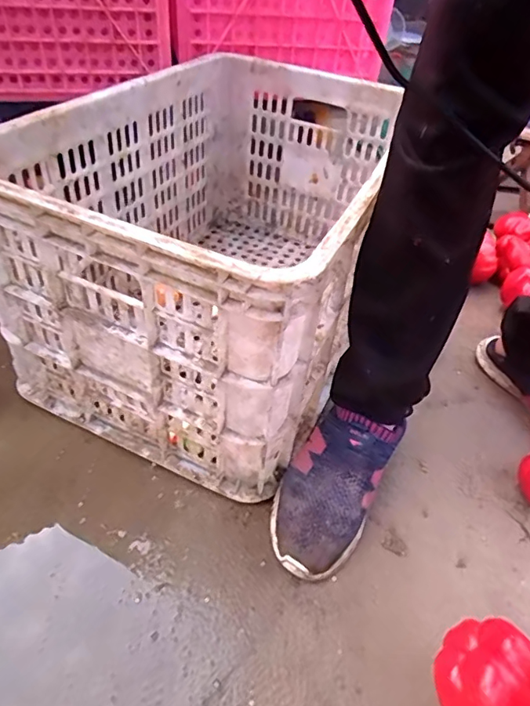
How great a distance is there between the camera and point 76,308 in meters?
0.45

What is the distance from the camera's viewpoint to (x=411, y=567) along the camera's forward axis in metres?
0.49

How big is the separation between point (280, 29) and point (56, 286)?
23.36 inches

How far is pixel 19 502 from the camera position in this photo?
1.717 ft

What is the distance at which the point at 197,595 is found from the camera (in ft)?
1.52

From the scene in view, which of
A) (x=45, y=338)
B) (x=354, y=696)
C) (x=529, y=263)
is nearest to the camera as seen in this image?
(x=354, y=696)

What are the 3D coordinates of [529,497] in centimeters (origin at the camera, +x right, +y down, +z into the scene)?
(27.3, 14.7, 52.1)

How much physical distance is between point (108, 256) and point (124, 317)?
0.06 meters

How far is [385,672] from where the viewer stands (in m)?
0.43

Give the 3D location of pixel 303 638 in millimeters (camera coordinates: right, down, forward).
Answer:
(33, 240, 444)

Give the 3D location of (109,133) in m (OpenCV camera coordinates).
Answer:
(-0.186, -0.263, 0.587)

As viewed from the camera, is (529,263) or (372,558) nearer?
(372,558)

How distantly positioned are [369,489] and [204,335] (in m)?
0.23

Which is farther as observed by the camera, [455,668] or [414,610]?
[414,610]

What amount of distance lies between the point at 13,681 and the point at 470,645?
35.4 centimetres

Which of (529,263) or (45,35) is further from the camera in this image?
(529,263)

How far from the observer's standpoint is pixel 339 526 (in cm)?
47.9

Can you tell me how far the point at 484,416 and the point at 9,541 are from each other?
54.8 centimetres

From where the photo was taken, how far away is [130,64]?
2.485 feet

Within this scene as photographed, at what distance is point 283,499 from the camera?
1.655 feet

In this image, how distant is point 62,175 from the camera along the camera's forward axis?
54.6cm

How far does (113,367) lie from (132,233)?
0.18 meters

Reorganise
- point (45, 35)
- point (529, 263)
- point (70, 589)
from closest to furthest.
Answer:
1. point (70, 589)
2. point (45, 35)
3. point (529, 263)
